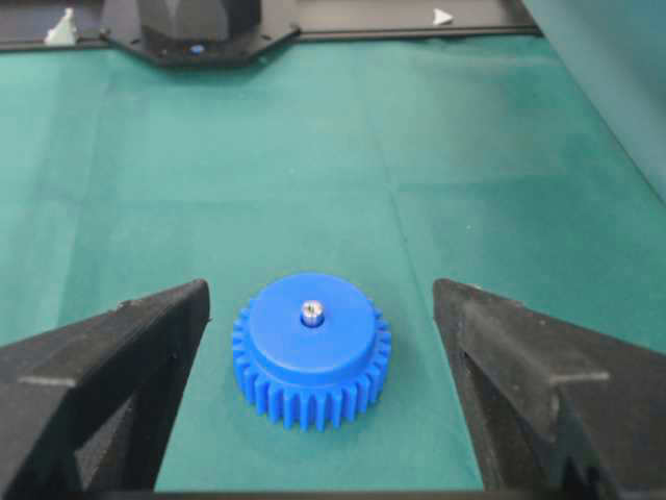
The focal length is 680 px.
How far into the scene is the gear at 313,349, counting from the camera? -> 33.5 cm
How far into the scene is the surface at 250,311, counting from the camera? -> 35.2 cm
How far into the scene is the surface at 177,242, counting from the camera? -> 44.8 cm
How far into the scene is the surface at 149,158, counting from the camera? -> 50.2 cm
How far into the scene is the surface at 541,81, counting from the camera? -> 59.7 cm
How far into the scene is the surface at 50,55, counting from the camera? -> 59.5 cm
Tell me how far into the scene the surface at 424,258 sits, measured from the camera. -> 44.8 cm
